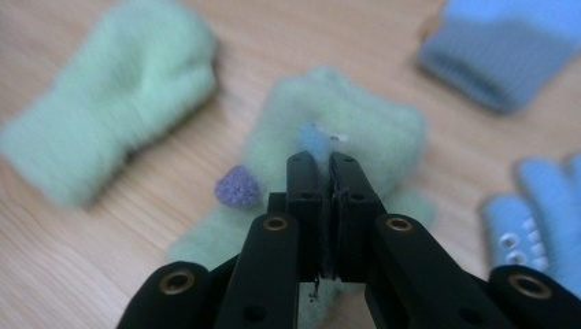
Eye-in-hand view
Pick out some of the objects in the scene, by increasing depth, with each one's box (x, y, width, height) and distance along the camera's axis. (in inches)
1. light green mitten: [169, 67, 264, 261]; 4.3 in
2. purple pom-pom: [215, 166, 44, 42]; 4.4 in
3. blue glove: [482, 154, 99, 143]; 4.7 in
4. light green mitten: [0, 0, 215, 206]; 5.5 in
5. blue knitted cuff: [418, 16, 159, 96]; 5.6 in

